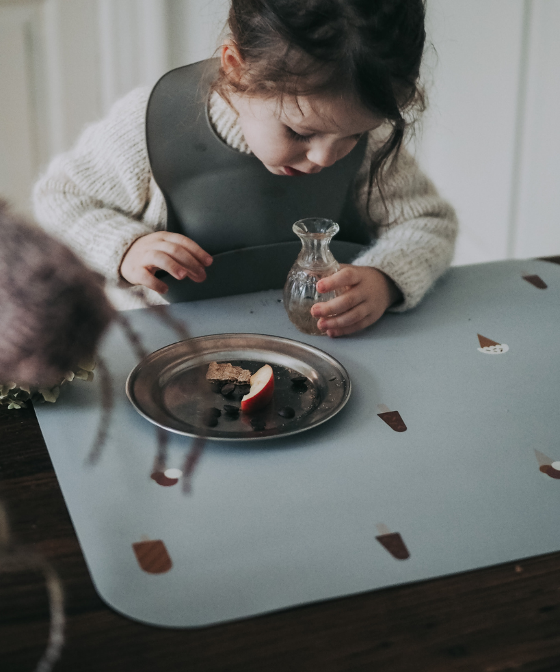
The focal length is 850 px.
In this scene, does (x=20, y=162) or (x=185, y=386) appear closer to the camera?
(x=185, y=386)

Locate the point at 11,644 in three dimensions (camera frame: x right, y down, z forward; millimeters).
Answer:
(-161, 185, 518)

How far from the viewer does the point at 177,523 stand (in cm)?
62

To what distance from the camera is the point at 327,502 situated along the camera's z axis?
64 cm

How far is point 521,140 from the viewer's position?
6.64 ft

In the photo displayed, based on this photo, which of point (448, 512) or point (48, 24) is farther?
point (48, 24)

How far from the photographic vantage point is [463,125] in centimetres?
225

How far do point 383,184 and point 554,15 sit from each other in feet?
3.25

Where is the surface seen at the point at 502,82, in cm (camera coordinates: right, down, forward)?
(54, -62, 204)

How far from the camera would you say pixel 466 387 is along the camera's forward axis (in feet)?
2.59

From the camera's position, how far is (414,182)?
1.12m

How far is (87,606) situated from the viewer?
552mm

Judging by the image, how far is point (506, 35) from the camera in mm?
1996

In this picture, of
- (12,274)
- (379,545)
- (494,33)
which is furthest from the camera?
(494,33)

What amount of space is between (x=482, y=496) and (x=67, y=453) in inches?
13.0

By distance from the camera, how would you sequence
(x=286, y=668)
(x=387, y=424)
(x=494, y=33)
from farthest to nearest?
1. (x=494, y=33)
2. (x=387, y=424)
3. (x=286, y=668)

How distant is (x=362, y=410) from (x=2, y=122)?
178 cm

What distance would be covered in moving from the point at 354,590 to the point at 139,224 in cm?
60

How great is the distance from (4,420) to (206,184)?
445 millimetres

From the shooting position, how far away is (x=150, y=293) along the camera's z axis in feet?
3.66

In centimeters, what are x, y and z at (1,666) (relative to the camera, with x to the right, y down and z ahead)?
(-16, 19, 50)

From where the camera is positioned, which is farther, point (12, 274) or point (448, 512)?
point (448, 512)

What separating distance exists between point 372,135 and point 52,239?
778 millimetres
